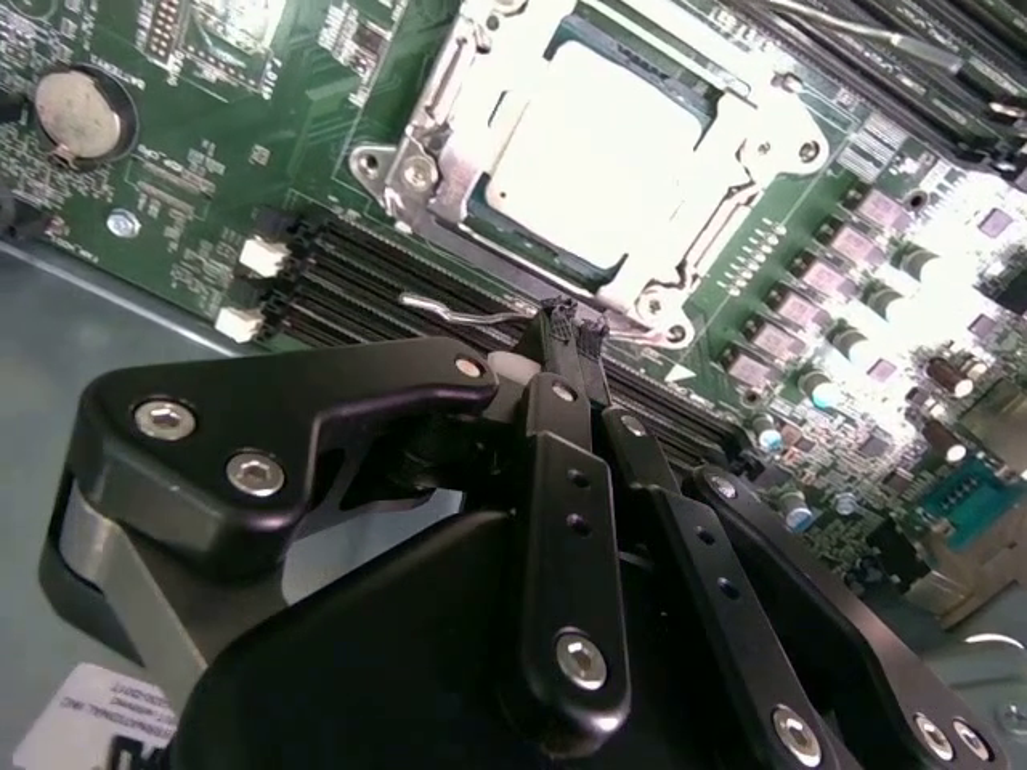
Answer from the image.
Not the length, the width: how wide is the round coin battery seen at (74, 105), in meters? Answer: 0.025 meters
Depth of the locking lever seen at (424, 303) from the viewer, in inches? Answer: 6.8 inches
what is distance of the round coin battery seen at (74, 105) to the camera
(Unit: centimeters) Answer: 15.0 centimeters
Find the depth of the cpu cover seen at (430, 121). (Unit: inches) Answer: 5.9 inches
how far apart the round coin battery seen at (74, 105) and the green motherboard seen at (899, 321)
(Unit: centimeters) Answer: 21.4 centimeters
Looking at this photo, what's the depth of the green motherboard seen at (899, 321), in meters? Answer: 0.167 meters
